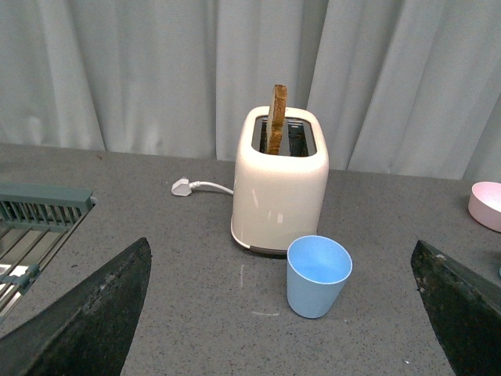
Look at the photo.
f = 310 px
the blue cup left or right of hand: Right
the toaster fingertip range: 12.3 in
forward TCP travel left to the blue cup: 9.4 in
